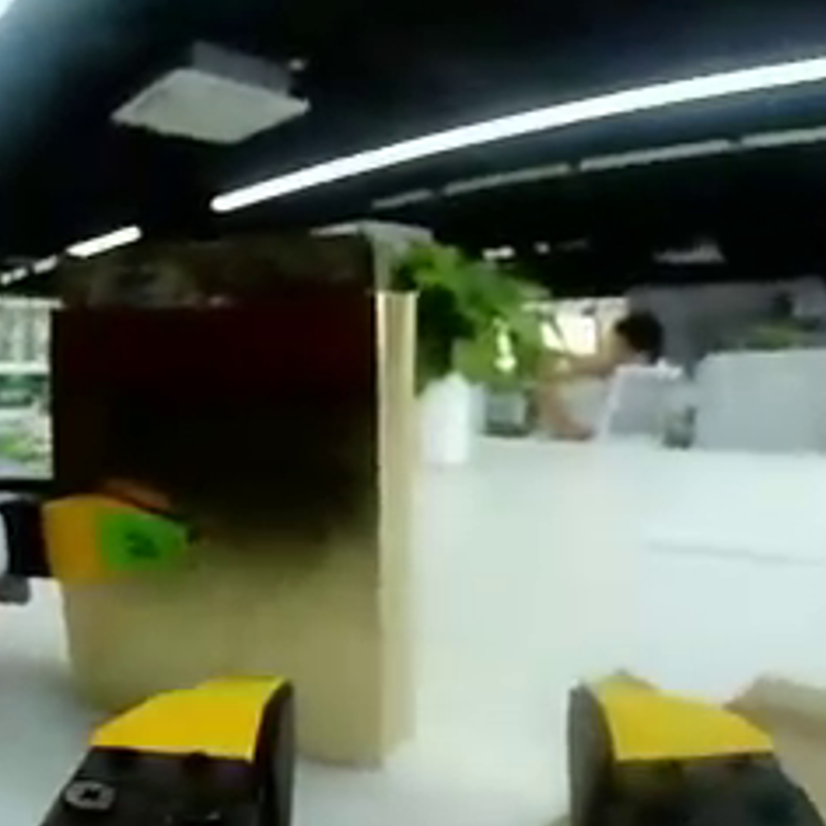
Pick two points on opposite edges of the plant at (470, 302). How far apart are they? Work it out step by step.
Actual span ≈ 16.5 cm
Edge pixels: (470, 257), (470, 379)
Span in pixels = 379 − 257 = 122 px
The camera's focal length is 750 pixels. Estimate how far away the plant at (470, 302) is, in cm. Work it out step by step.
Depth = focal length × actual span / span in pixels = 750 × 16.5 / 122 = 101.4 cm
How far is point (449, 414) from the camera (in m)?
1.054
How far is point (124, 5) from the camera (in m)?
3.392
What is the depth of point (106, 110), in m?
4.504
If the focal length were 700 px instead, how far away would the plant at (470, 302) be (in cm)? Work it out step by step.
Depth = focal length × actual span / span in pixels = 700 × 16.5 / 122 = 94.7 cm
